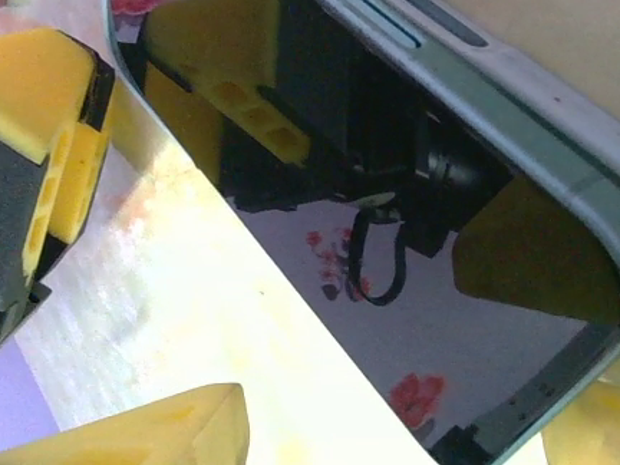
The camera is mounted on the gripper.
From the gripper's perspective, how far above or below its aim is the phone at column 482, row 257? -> Up 2.8cm
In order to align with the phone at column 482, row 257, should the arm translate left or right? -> Right
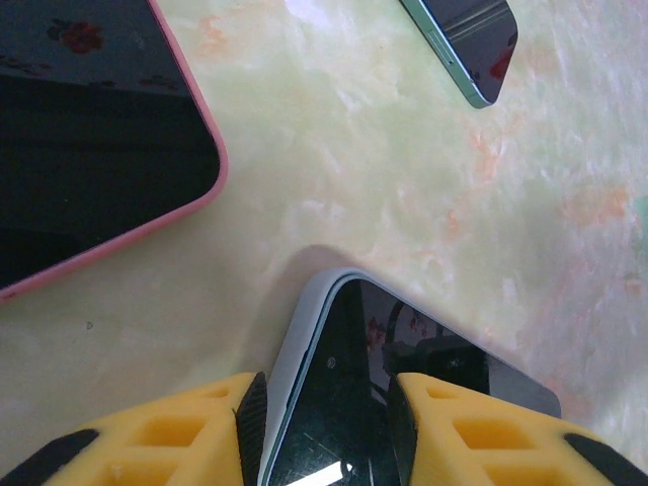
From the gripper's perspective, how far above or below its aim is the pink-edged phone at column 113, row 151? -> Up 4.8cm
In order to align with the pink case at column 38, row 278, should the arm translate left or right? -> Left
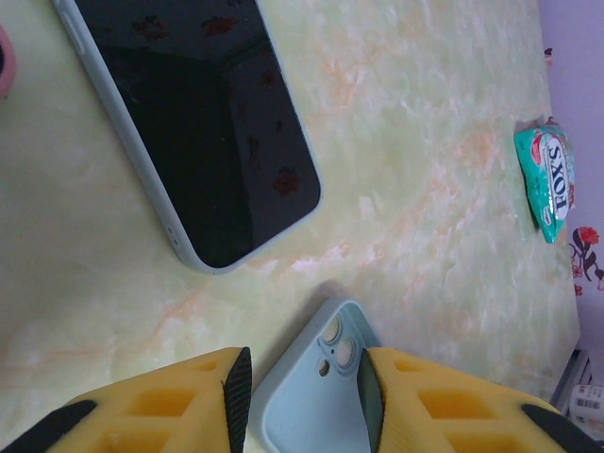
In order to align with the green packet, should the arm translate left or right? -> Right
